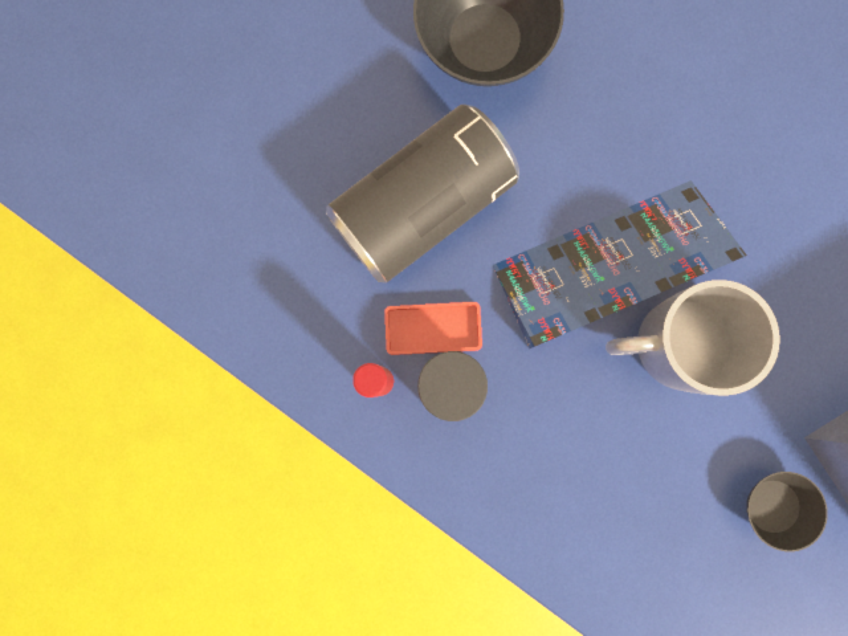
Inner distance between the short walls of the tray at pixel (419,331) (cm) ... 6.3
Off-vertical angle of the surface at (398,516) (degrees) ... 90
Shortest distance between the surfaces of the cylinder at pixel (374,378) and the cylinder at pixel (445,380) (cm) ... 1.8
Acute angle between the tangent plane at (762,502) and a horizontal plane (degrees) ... 0
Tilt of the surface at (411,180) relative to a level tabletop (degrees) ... 8
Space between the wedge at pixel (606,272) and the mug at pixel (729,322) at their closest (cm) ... 0.5
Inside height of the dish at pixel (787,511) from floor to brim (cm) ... 2.1
